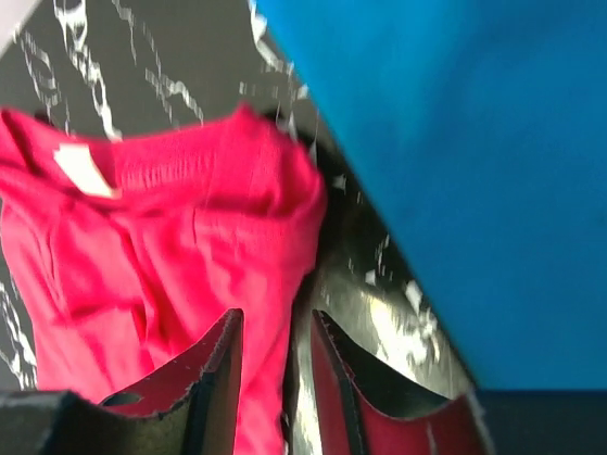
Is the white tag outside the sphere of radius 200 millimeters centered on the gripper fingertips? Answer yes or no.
No.
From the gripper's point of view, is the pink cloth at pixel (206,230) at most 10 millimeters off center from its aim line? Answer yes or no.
No.
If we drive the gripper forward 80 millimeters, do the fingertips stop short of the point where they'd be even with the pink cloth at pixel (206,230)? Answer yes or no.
No.
